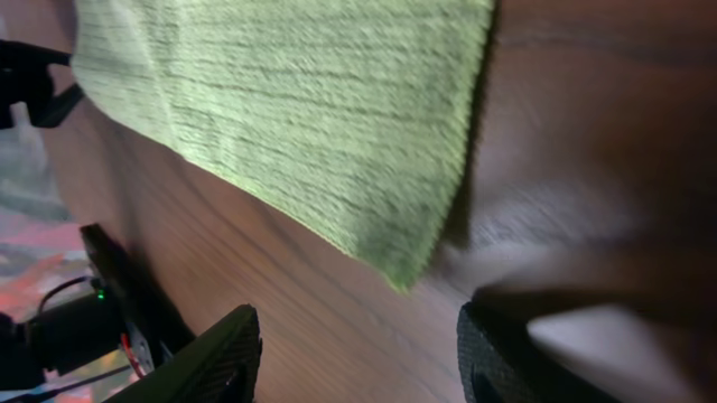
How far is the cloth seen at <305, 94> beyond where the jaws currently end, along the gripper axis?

1.8 in or so.

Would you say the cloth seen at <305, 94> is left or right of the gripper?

Left, judging by the image.

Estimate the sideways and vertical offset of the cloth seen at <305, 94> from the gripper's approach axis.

Move 0.6 in left and 2.1 in up.

